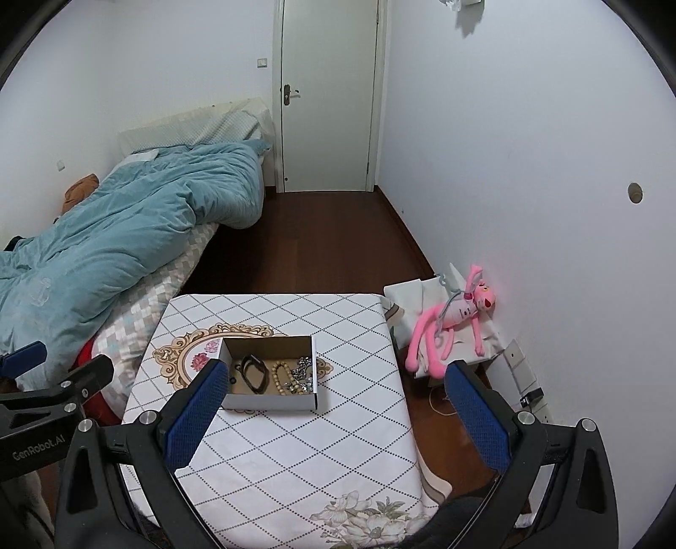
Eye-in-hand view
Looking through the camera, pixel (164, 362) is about 0.47 m away.
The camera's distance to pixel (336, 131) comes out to 1.99 m.
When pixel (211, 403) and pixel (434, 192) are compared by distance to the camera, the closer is pixel (211, 403).
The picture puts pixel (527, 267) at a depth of 0.64 m.
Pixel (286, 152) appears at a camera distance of 2.08 m.
